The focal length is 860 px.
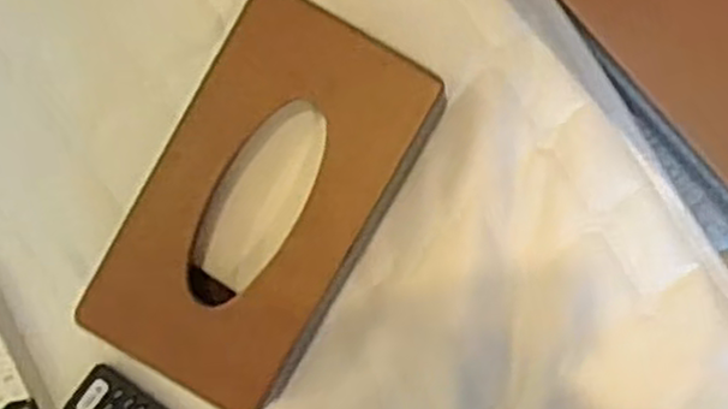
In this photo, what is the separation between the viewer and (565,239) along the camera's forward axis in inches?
22.89

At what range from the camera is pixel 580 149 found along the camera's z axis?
58.3 centimetres

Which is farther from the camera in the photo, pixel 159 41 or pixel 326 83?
pixel 159 41

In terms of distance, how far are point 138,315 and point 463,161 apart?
235 mm

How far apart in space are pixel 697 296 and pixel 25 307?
1.527 ft

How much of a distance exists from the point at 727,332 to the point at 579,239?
0.378 feet

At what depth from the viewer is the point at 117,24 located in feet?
2.043

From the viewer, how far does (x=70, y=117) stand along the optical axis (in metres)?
0.627

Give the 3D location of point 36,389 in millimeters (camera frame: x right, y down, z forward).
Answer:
(-228, 130, 622)

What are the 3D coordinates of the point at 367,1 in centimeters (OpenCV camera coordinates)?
(0.3, -13.8, 60.5)

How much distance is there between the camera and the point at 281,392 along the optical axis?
60.6 centimetres

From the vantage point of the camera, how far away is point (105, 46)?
623mm

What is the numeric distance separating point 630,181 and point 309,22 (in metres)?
0.235

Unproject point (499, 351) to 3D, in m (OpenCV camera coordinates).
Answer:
(0.094, 0.102, 0.588)

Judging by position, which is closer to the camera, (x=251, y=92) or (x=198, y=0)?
(x=251, y=92)

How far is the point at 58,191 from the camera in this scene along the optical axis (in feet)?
2.052

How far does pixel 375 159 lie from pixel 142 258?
0.157 metres

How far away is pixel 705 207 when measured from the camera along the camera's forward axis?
57.4 centimetres

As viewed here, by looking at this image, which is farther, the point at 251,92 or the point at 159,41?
the point at 159,41

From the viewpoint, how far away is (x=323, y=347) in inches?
24.00

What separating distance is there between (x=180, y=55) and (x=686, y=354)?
1.320ft
